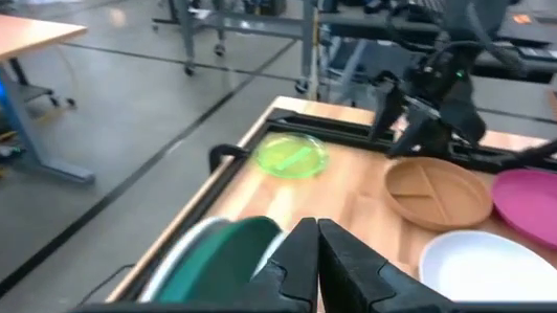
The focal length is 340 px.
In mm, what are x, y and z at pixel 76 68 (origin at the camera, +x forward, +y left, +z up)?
(3330, 1939, 844)

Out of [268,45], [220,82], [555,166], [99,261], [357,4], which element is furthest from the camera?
[268,45]

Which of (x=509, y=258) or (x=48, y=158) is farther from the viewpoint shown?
(x=48, y=158)

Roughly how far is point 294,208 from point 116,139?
210.6 centimetres

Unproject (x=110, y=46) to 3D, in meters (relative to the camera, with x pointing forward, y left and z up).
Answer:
(3.811, 1.846, 1.206)

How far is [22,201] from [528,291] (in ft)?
7.34

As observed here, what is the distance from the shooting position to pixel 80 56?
11.814ft

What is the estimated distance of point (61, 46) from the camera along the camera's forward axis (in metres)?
3.79

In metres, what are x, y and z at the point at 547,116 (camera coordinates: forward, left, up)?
(2.685, -2.176, 0.323)

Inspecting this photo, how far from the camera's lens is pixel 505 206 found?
58.5 cm

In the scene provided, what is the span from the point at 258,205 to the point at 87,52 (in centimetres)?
383.0

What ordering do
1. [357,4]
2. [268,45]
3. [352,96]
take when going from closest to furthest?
[357,4] → [352,96] → [268,45]

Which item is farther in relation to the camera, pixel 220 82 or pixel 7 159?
pixel 220 82

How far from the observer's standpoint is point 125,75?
321.0 centimetres

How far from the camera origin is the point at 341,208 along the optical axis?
59.1 centimetres

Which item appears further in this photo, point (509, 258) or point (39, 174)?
point (39, 174)

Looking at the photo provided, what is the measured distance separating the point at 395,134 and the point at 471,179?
19.0 centimetres

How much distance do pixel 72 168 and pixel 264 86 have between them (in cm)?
164.1

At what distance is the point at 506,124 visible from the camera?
260.1 cm

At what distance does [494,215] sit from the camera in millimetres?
576

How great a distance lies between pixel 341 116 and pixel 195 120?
6.123 ft

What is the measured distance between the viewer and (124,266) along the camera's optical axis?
149.6 cm

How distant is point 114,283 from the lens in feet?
4.67
